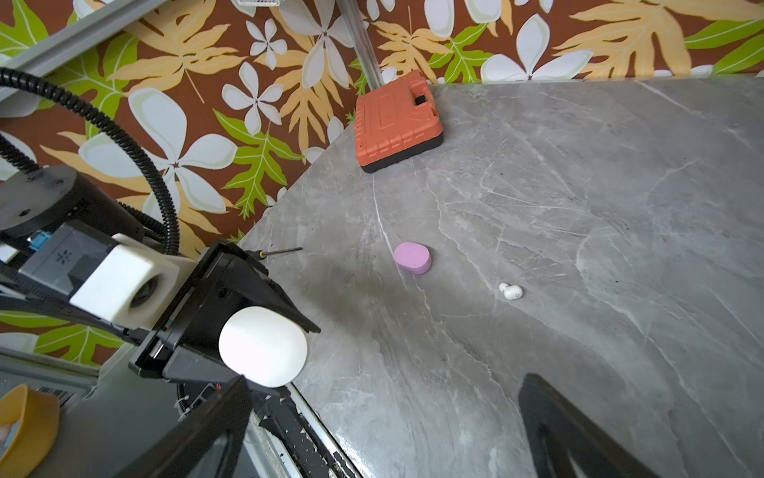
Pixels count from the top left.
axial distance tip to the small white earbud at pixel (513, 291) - 20.7 centimetres
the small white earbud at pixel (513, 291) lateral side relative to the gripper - Right
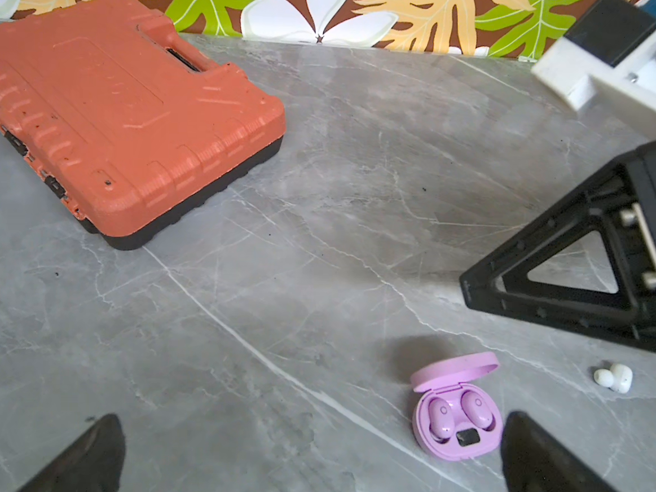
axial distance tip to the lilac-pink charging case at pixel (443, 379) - 11.5 centimetres
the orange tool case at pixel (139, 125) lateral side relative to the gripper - Left
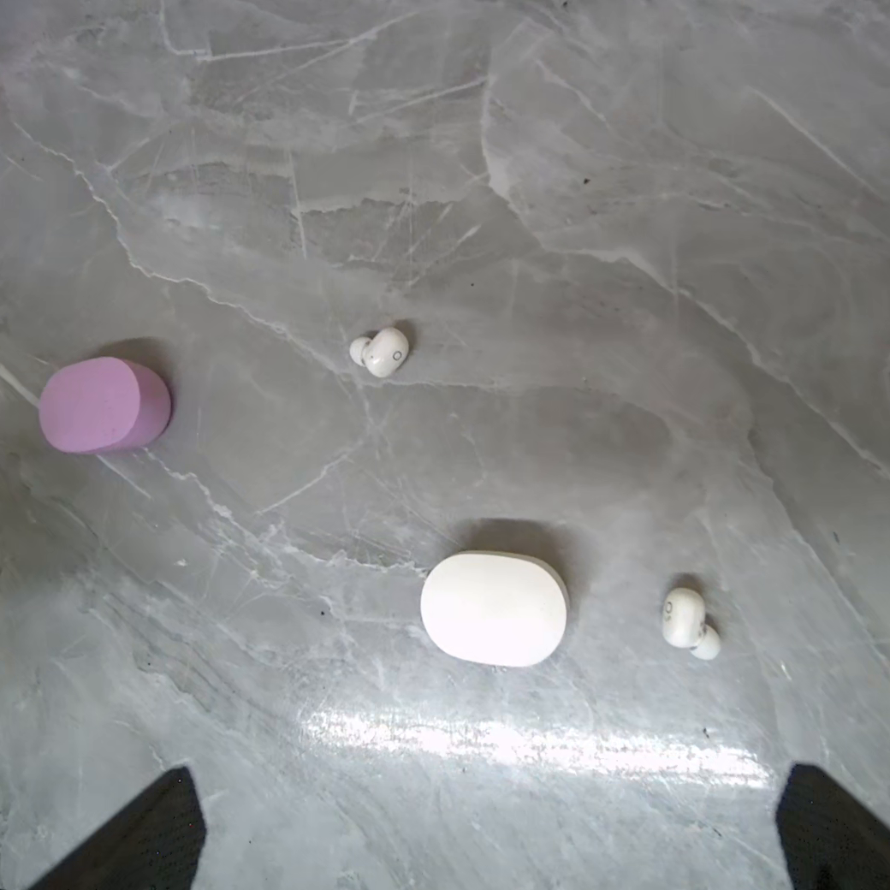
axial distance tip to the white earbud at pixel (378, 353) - 18.7 centimetres
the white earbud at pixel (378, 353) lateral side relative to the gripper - Left
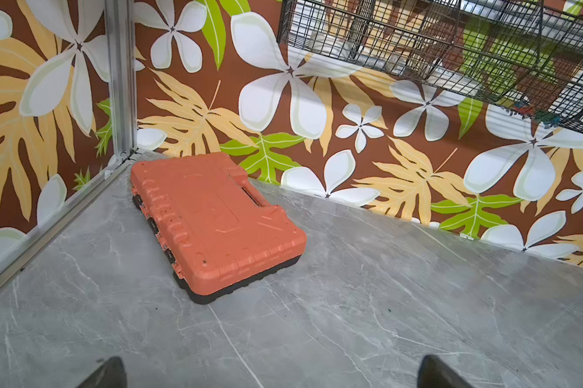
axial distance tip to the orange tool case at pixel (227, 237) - 28.7 centimetres
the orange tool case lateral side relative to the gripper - Left
